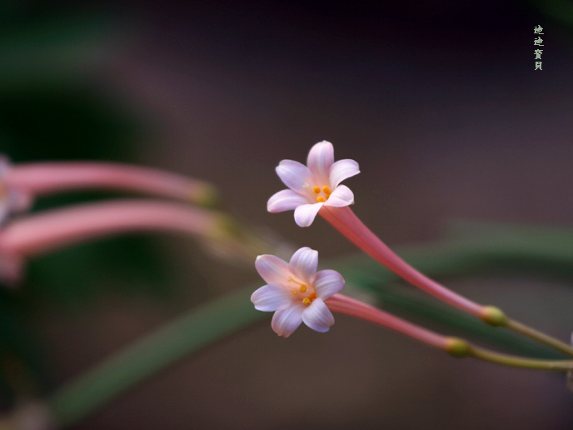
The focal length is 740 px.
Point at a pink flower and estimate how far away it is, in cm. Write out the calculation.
Location: (313, 184)
Opposite edges: (270, 212), (354, 160)
Apparent size = √((354 − 270)² + (212 − 160)²) = 99 px
True size ≈ 1.7 cm
Distance from the camera = focal length × true size / apparent size = 740 × 1.7 / 99 = 12.7 cm
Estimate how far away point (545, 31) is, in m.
0.158
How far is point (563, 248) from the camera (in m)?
0.160
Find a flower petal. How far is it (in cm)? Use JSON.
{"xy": [271, 297], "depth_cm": 12.7}
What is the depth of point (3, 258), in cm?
19.6
